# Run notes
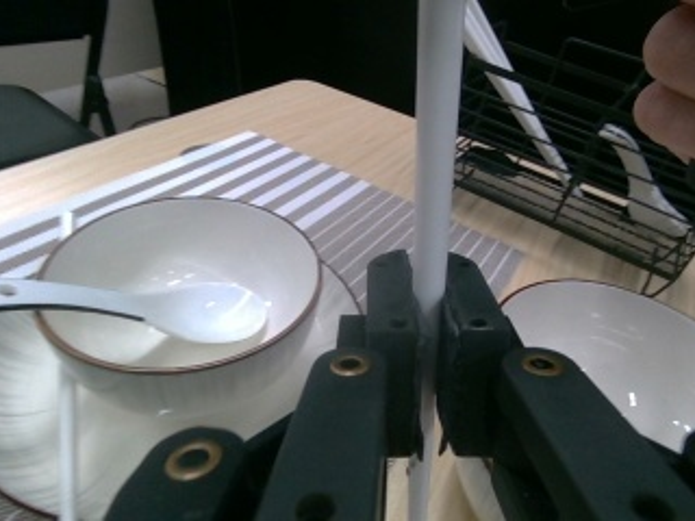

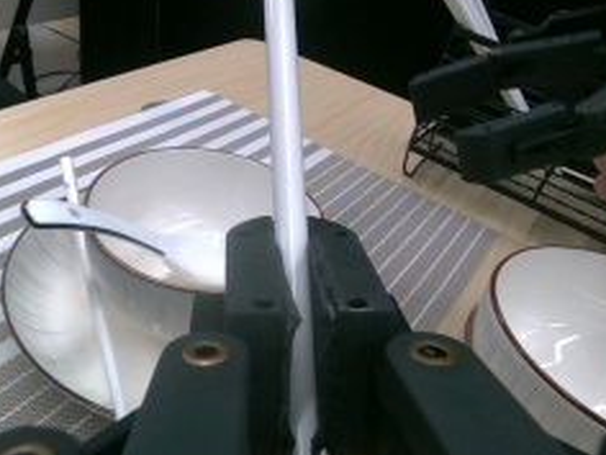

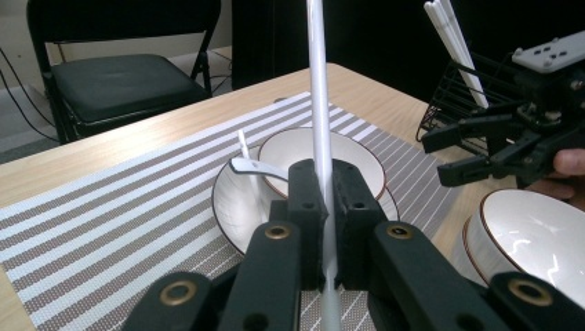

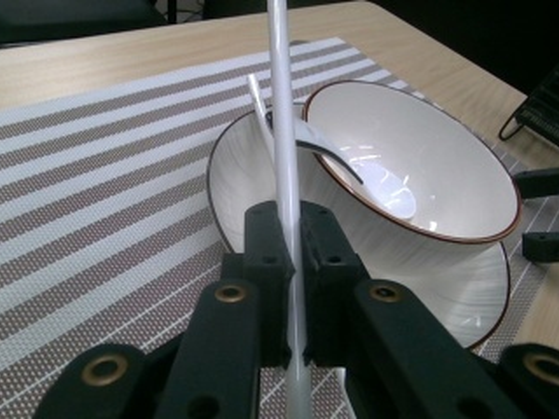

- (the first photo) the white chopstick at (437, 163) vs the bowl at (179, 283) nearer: white chopstick
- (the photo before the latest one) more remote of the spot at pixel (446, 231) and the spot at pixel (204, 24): spot at pixel (204, 24)
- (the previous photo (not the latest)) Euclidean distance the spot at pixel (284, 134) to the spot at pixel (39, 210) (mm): 233
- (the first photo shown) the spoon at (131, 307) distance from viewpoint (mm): 208
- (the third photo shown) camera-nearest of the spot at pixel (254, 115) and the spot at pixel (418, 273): spot at pixel (418, 273)
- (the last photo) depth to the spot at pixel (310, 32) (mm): 440
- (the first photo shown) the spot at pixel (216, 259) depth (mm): 259
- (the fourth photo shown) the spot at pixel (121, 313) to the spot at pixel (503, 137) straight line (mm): 406
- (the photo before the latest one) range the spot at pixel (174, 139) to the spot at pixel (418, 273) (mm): 369
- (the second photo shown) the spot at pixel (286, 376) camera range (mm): 80
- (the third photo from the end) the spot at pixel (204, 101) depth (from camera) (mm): 522
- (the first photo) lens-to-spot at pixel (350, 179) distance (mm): 442
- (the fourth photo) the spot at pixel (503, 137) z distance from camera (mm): 408
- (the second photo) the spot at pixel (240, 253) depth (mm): 95
